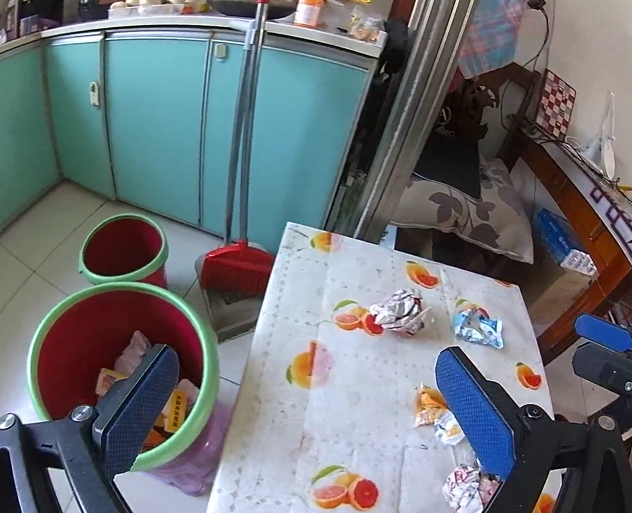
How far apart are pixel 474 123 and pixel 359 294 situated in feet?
3.230

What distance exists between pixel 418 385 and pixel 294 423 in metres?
0.187

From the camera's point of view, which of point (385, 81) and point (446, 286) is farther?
point (385, 81)

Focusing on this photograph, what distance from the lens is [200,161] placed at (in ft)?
2.942

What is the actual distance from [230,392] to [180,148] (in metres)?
0.755

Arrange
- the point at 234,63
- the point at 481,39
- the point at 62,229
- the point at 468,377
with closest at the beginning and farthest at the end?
the point at 468,377 → the point at 481,39 → the point at 234,63 → the point at 62,229

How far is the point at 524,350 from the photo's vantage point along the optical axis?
19.18 inches

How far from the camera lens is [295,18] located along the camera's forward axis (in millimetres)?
626

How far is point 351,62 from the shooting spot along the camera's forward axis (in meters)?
0.620

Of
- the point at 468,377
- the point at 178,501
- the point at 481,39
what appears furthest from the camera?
the point at 178,501

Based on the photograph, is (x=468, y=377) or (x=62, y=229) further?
(x=62, y=229)

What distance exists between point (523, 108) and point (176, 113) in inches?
51.05

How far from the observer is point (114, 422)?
0.061 m

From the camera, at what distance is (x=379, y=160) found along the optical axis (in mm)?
536

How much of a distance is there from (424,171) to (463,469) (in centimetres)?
75.8

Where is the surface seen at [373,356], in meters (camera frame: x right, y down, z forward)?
(0.082, 0.141, 0.418)

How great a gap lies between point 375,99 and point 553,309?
125.6cm

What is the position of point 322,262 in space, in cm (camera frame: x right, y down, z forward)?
(1.1, 1.0, 52.3)

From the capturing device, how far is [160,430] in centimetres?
37.1

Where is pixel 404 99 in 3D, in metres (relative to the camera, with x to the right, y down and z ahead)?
(0.148, -0.258, 0.449)

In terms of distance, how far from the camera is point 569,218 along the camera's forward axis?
2.103ft

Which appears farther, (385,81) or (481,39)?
(385,81)

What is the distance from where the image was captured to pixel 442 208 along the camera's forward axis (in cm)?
77.1
